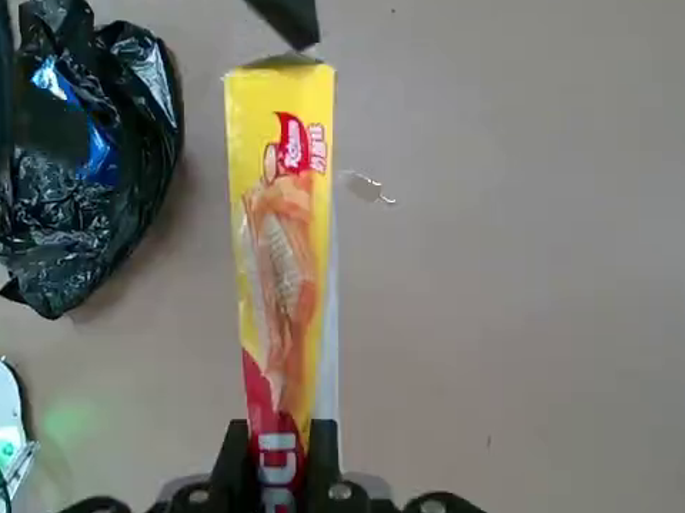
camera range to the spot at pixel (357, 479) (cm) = 57.6
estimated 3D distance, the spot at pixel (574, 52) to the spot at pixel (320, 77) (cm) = 48.8
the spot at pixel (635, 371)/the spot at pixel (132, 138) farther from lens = spot at pixel (132, 138)
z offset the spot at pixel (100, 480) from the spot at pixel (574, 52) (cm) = 16.6
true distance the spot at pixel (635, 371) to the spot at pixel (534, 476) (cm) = 13.2
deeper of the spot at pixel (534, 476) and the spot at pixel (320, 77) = spot at pixel (534, 476)
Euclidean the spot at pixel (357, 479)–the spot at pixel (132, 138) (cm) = 45.4
